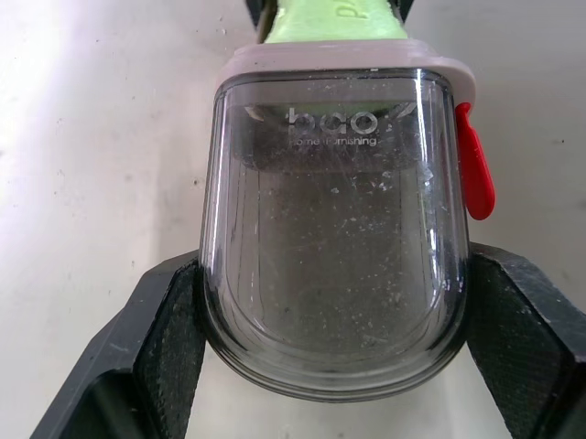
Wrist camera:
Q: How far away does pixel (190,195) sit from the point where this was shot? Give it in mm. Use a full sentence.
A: Looking through the camera, pixel (190,195) is about 147 mm away.
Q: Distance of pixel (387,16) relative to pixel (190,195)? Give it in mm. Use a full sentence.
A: A string stretched from pixel (190,195) to pixel (387,16) would measure 96 mm.
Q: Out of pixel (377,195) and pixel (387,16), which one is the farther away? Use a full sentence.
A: For pixel (377,195) versus pixel (387,16), the deeper object is pixel (387,16).
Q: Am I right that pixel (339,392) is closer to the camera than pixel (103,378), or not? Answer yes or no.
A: no
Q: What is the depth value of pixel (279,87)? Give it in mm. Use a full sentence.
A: The camera is separated from pixel (279,87) by 91 mm.
